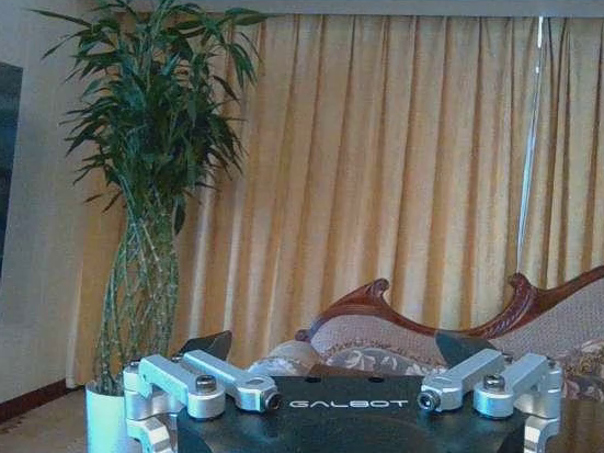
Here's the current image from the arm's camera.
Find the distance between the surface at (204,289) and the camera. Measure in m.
2.46 m
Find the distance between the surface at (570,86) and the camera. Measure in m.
2.25 m
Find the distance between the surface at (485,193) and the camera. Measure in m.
2.25 m
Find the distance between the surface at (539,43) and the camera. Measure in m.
2.27 m
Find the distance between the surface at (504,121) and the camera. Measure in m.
2.26 m
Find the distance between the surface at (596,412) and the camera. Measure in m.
0.56 m
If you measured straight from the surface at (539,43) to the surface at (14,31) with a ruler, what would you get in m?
2.61 m
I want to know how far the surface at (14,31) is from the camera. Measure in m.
2.06 m
